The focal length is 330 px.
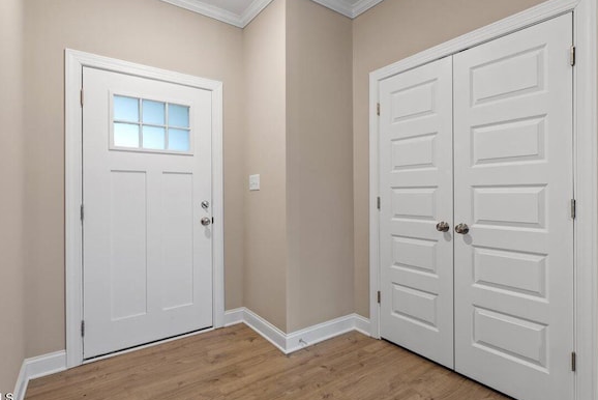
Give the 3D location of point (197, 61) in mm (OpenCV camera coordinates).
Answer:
(-855, -1162, 2791)

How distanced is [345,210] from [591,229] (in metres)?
1.62

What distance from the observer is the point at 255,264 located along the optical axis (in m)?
2.88

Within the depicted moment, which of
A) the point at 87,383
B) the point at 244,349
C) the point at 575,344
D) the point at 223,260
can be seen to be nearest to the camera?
the point at 575,344

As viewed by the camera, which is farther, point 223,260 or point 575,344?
point 223,260

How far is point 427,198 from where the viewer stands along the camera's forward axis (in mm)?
2254

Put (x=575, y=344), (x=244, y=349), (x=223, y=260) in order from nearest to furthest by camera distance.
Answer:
1. (x=575, y=344)
2. (x=244, y=349)
3. (x=223, y=260)

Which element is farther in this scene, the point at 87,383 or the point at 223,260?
the point at 223,260

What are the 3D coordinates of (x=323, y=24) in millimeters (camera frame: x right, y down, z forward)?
(199, -1430, 2669)

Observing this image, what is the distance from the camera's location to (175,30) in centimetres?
269

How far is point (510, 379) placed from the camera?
1.83 meters

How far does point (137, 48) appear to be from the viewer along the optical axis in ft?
8.28

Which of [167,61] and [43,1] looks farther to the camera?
[167,61]

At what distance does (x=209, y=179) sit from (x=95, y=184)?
2.69ft

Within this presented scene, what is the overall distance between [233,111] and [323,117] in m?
0.86

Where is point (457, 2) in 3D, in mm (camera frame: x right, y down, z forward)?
(1016, -1260, 2064)

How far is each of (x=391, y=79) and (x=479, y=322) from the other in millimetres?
1781

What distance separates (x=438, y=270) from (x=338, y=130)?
4.41 ft

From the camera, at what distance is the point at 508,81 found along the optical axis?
1816 millimetres

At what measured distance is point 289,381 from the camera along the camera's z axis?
81.3 inches

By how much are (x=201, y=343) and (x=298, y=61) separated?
2304 millimetres

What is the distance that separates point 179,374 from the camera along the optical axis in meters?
2.16

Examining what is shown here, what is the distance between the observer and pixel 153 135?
261 centimetres
